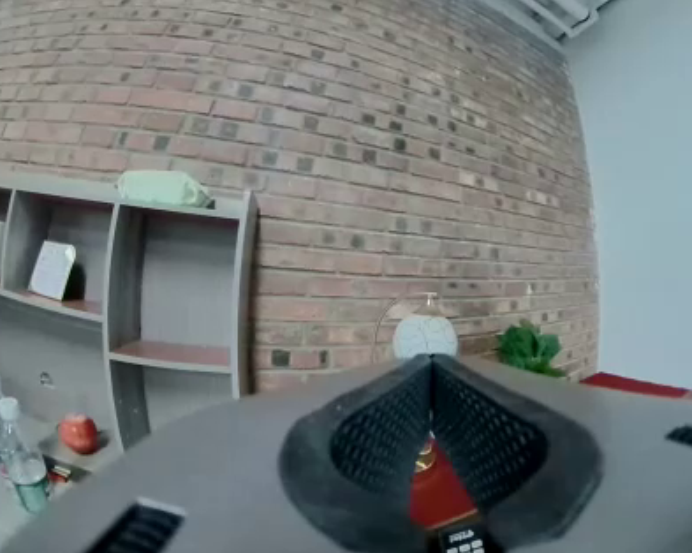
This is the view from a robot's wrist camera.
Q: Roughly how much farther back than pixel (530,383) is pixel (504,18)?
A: 71.5 cm.
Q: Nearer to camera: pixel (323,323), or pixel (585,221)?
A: Pixel (323,323).
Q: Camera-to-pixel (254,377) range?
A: 64.5 cm.
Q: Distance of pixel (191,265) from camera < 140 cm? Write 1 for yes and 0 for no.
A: 1
